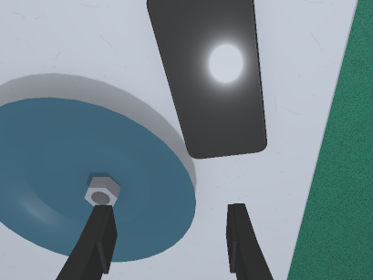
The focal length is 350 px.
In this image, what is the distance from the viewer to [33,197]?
0.406 meters

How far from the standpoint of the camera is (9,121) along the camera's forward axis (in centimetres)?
32.6

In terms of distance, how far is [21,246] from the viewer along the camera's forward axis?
1.571 ft

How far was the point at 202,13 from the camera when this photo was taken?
10.21 inches

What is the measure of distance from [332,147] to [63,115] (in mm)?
1029

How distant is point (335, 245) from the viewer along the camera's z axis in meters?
1.459

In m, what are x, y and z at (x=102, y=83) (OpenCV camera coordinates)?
(-0.074, -0.050, 0.312)

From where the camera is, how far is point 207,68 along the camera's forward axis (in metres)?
0.285

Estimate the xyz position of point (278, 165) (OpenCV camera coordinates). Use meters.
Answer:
(0.094, 0.026, 0.351)

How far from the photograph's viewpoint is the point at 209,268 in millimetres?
474

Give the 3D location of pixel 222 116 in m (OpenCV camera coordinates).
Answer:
(0.033, -0.021, 0.311)

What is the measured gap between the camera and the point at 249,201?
38.6 centimetres

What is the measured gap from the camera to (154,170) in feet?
1.175
